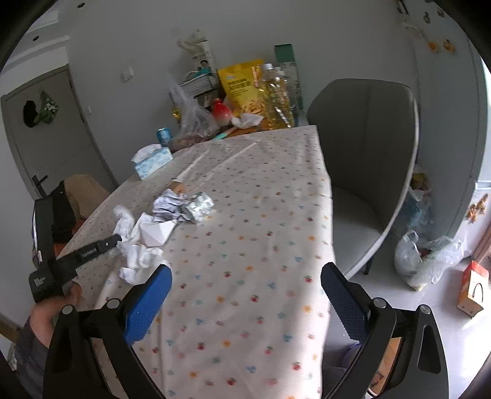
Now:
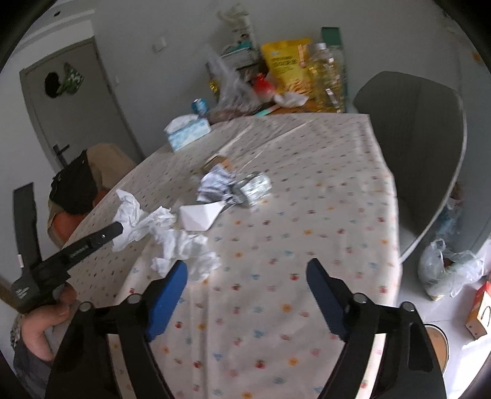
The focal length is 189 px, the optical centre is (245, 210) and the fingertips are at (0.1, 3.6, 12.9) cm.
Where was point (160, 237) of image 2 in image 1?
[125, 251]
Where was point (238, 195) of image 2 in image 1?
[186, 213]
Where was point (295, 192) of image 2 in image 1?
[235, 206]
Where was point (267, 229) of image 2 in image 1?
[208, 239]
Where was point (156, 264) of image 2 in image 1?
[123, 273]
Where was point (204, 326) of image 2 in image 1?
[160, 319]
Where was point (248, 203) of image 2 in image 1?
[194, 220]
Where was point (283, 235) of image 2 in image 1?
[221, 243]
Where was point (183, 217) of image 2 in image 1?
[143, 235]
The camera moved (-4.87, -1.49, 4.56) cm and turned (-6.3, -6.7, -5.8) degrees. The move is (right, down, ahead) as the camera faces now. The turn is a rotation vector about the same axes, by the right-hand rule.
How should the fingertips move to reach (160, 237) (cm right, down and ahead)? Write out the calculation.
In image 1: (125, 251)
Lens distortion: too large to triangulate
Depth by eye ~ 20.1 cm
Right of the camera ~ -9.8 cm
Down from the camera ~ 3.1 cm
From the fingertips = (right, down, depth) - fingertips = (-9.8, 3.1, 20.1) - (0.1, 3.6, 12.9) = (-9.9, -0.5, 7.2) cm
Would closing now pinch that exact spot? no
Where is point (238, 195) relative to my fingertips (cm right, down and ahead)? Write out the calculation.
In image 1: (186, 213)
Lens distortion: too large to triangulate
Depth by eye ~ 25.0 cm
Right of the camera = (x - centre x) * depth / focal length = (238 - 245) * 25.0 / 189 = -0.9 cm
Down from the camera = (y - centre y) * depth / focal length = (195 - 210) * 25.0 / 189 = -2.0 cm
From the fingertips = (right, down, depth) - fingertips = (-0.9, -2.0, 25.0) - (0.1, 3.6, 12.9) = (-1.0, -5.6, 12.1) cm
Would closing now pinch that exact spot? no
